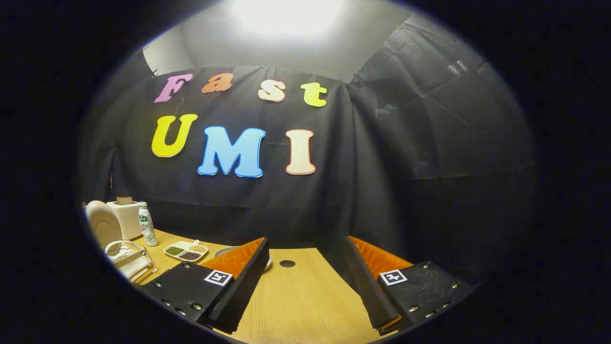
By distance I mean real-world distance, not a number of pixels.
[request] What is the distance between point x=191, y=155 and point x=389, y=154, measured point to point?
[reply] about 99.3 cm
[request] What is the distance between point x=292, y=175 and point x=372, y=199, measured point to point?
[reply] about 42.6 cm
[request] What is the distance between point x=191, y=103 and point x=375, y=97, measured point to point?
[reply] about 114.8 cm
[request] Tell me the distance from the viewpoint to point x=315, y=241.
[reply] about 78.3 cm
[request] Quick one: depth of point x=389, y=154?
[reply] about 65.8 cm
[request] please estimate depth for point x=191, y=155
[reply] about 63.7 cm
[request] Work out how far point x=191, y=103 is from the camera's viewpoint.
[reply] about 65.8 cm
